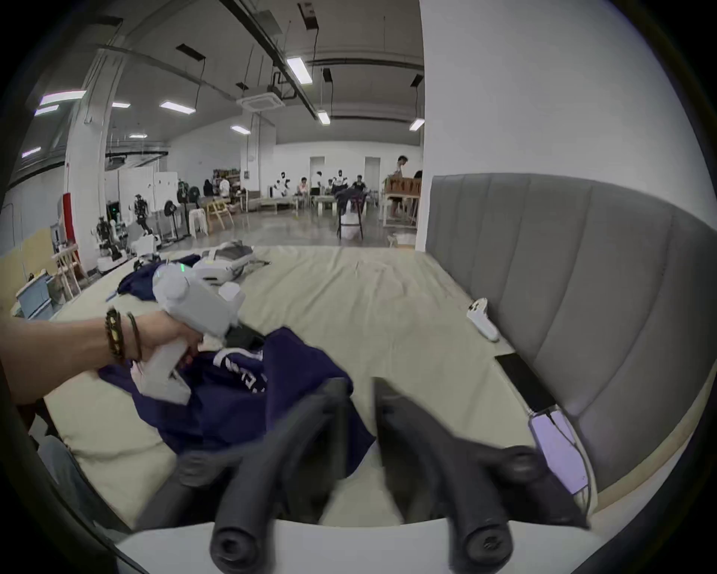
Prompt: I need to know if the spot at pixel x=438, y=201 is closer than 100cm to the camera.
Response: yes

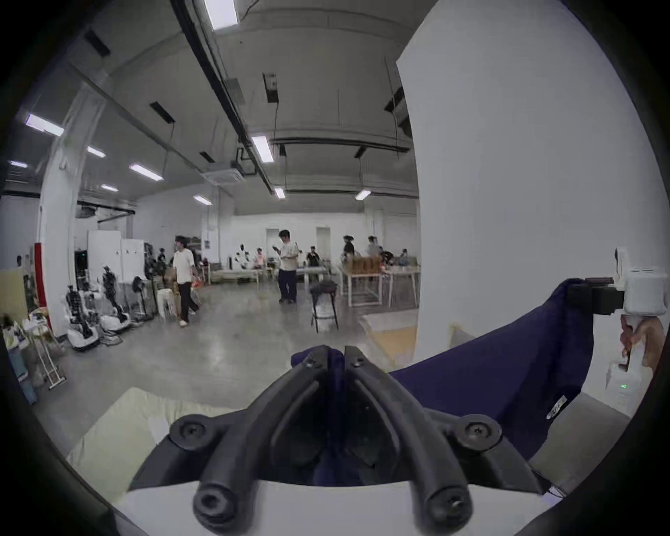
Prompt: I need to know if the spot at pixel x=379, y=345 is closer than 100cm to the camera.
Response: no

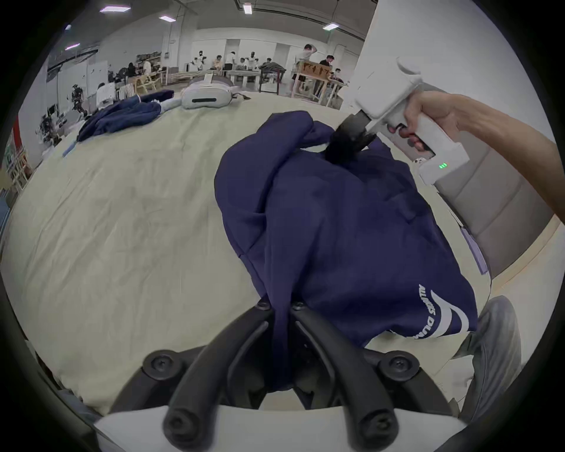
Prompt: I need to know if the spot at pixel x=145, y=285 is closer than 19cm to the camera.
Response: yes

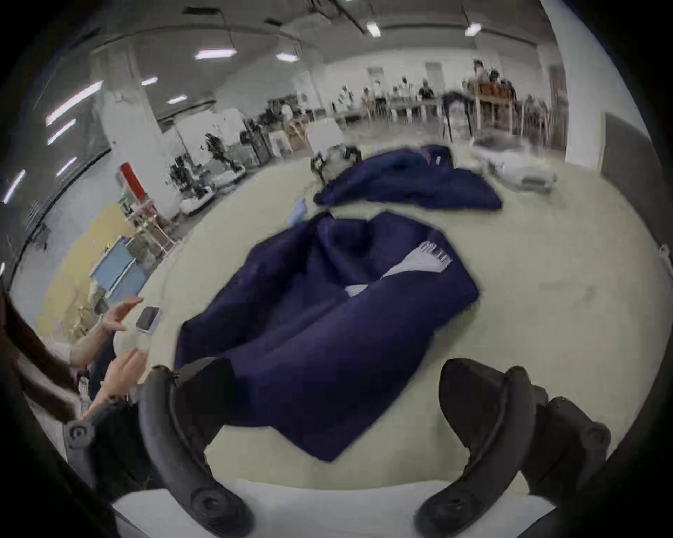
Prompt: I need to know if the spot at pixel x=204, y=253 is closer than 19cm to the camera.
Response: no

